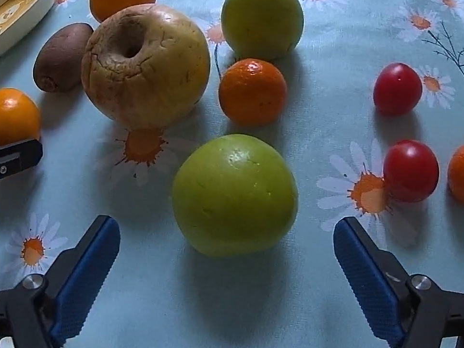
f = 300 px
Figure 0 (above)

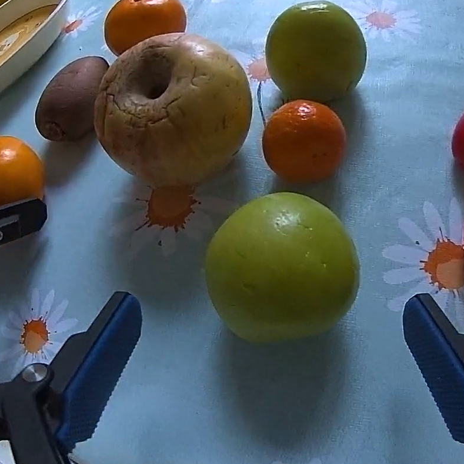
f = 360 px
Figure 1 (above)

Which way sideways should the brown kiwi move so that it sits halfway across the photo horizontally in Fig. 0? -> right
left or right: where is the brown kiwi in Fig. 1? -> left
